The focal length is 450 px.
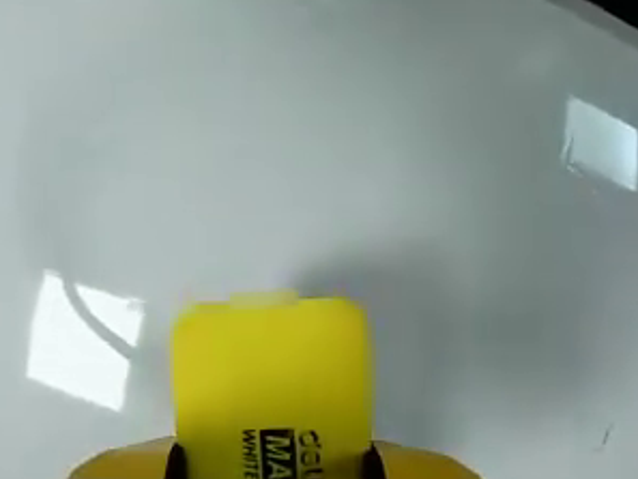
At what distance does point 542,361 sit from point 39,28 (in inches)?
11.97

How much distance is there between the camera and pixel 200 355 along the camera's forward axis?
0.103 metres

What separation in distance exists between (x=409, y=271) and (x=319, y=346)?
0.093 meters

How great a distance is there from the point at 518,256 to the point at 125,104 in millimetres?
193

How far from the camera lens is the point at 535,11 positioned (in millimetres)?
205

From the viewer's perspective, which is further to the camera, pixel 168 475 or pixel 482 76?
pixel 482 76

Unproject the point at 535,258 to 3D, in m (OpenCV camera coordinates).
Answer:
(0.102, 0.008, 0.195)

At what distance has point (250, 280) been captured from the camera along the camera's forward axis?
0.186 meters

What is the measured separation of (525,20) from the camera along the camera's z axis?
204 mm

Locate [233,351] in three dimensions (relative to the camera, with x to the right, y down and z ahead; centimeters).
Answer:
(-2.0, 2.7, 10.4)

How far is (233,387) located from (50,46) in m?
0.197

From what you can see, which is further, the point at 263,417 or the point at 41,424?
the point at 41,424

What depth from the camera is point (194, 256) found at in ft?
0.606

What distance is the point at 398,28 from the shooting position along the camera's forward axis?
198mm

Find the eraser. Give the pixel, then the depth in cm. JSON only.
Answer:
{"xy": [269, 437], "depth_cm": 10.0}

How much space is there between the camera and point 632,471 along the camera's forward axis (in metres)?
0.192

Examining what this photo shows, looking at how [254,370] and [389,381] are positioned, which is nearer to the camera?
[254,370]

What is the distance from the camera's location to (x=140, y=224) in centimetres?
18.4
